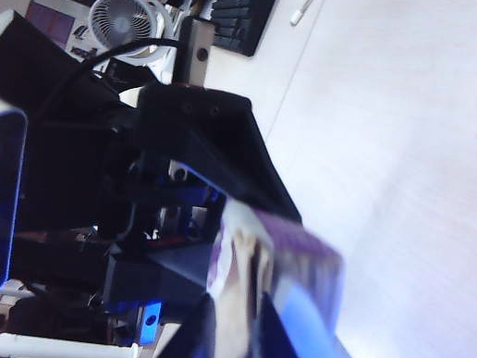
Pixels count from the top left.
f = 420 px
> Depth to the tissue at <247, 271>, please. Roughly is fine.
11 centimeters
